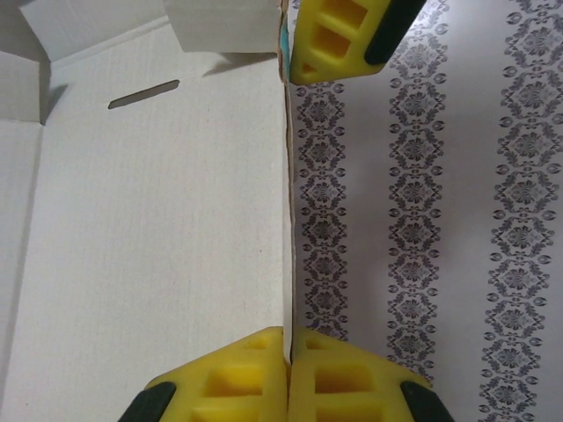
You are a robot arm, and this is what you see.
please estimate depth for the spot at (169,121)
Measure in inches.
Answer:
approximately 5.1 inches
the camera and the spot at (79,191) more than 10 inches apart? (Y/N)
Answer:
N
please estimate depth for the spot at (102,154)
Measure in inches.
Answer:
approximately 5.5 inches
Is the spot at (414,76) or is the spot at (177,188) the farther one from the camera?
Answer:
the spot at (414,76)
Estimate depth: the spot at (494,319). Measure in inches.
Answer:
approximately 19.0 inches
How far is the spot at (439,30) from where the picture was taken (inches)?
Answer:
approximately 17.1 inches
